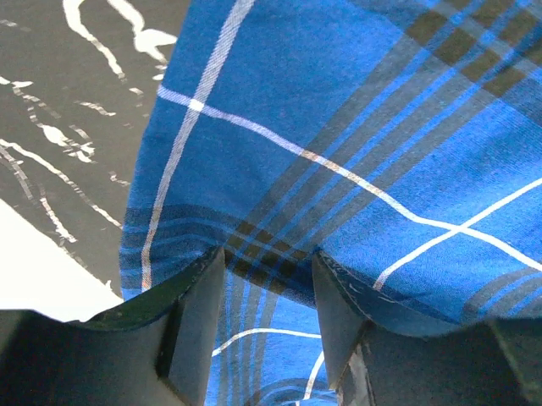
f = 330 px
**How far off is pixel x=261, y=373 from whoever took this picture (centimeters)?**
19 centimeters

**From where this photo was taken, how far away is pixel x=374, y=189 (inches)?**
5 inches

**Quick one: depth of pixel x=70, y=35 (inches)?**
4 inches

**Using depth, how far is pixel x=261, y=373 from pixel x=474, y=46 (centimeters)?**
19 centimeters

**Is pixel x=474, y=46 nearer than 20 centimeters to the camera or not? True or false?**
True

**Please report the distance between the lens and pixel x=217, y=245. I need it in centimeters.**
14 centimeters

